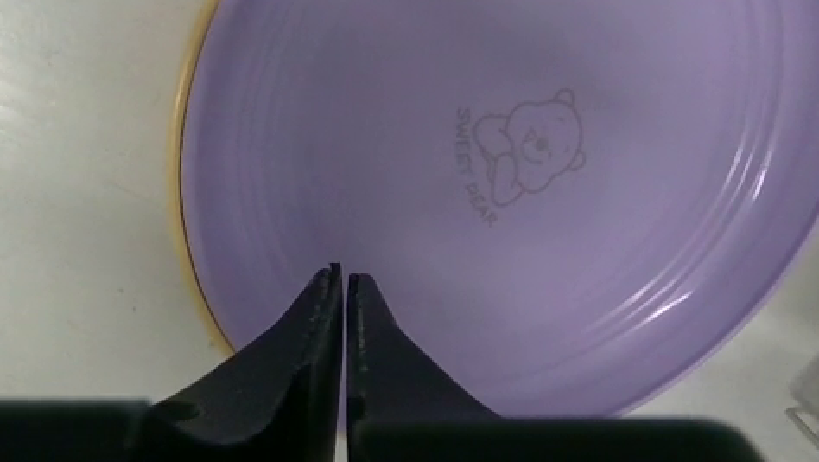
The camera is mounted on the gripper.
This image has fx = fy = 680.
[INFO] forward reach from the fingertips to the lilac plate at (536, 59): 0.073 metres.
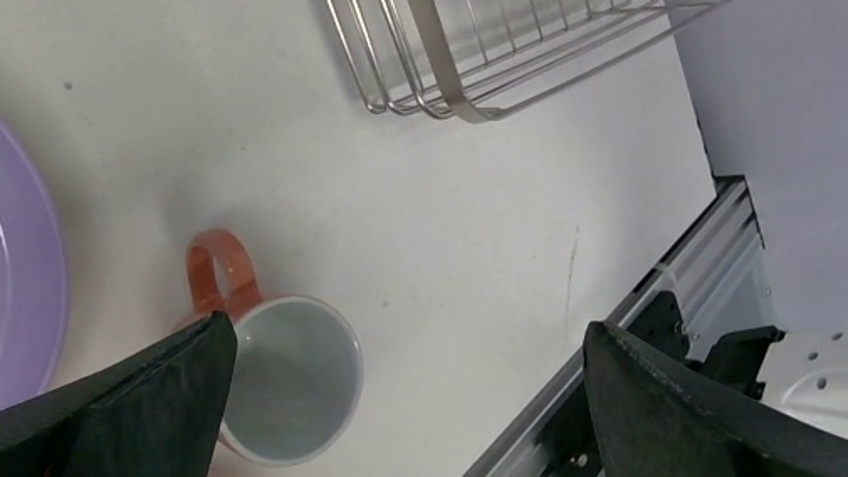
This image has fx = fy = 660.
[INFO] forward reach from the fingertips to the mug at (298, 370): 0.075 metres.
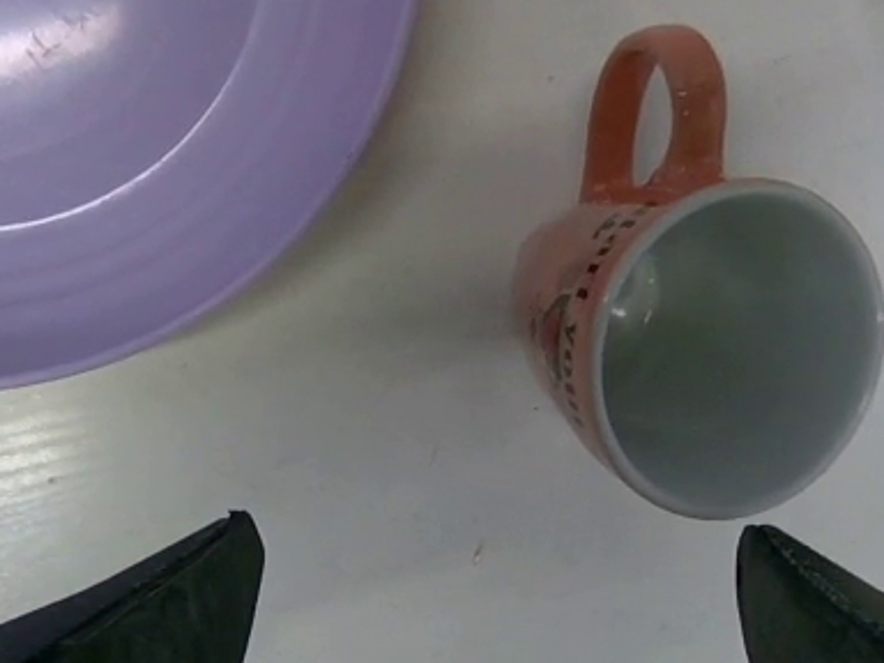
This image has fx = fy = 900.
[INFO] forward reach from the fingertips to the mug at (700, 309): 0.099 metres.
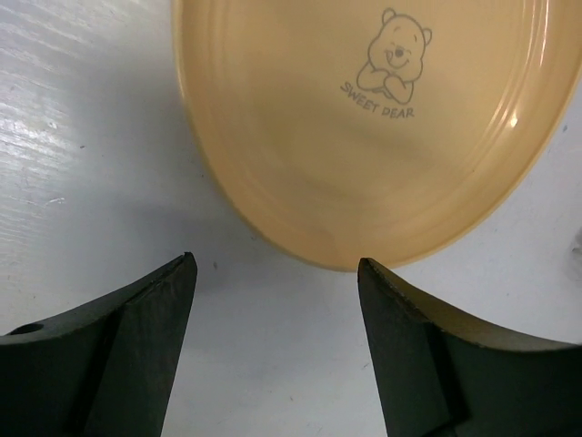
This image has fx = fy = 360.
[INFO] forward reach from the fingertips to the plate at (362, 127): 0.068 metres.
